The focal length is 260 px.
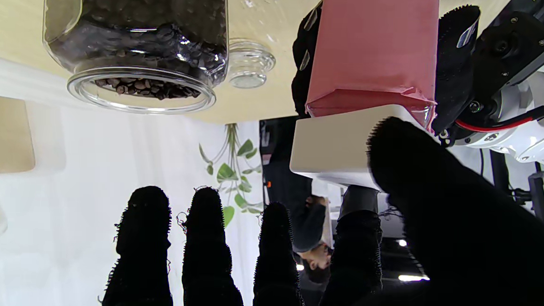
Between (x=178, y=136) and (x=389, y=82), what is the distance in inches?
29.23

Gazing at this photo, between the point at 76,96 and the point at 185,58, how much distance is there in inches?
3.25

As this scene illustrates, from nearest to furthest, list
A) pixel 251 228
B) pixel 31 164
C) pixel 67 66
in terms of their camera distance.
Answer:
pixel 67 66, pixel 31 164, pixel 251 228

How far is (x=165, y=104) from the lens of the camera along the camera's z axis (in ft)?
0.742

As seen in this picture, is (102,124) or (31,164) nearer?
(31,164)

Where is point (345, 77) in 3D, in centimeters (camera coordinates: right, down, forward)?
(3.1, -3.2, 11.0)

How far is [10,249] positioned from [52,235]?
0.055 meters

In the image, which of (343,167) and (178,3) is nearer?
(343,167)

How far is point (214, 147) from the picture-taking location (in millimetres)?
962

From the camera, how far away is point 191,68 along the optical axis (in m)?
0.169

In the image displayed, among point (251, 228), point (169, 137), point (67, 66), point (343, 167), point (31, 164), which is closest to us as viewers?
point (343, 167)

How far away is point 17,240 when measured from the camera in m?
0.353

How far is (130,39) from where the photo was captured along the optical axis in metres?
0.142

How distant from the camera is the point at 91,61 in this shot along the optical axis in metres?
0.147

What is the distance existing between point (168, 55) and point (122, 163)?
0.483 m

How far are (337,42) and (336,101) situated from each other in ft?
0.091

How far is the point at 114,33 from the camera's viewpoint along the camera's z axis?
0.454 feet

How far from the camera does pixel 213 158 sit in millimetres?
964

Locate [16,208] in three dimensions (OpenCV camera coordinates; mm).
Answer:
(-372, 81, 360)

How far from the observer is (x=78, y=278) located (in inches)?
16.53

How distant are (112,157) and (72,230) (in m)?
0.163

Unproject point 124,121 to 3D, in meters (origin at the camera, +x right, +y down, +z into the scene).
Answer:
(-0.339, -0.071, 0.582)

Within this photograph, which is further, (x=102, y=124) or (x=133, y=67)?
(x=102, y=124)
